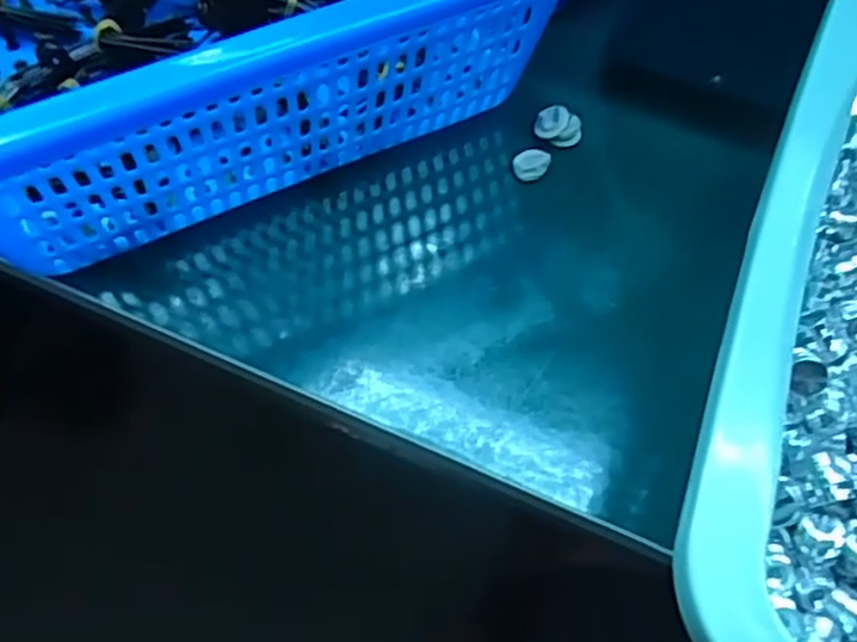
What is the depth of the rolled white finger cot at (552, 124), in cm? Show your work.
Endpoints: (534, 122), (568, 122)
Physical size ≈ 1.9 cm
Size in pixels = 568 - 534 = 34 px
Focal length ≈ 780 px
Depth = focal length * physical size / size in pixels = 780 * 1.9 / 34 = 43.6 cm
